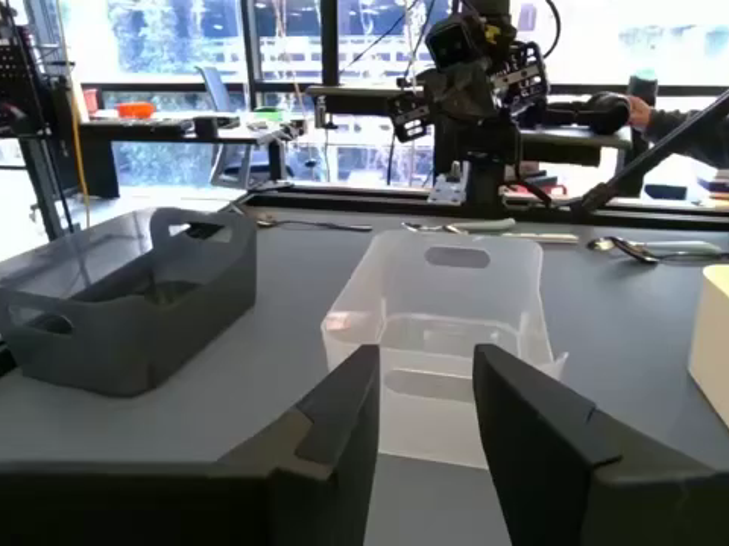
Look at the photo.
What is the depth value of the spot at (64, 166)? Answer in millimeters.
2826
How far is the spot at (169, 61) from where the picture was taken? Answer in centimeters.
301.5
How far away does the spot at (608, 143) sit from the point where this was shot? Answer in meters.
1.008
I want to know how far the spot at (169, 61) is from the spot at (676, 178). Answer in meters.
3.233
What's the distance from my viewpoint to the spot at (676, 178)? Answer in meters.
3.039
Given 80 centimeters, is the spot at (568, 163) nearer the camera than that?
no
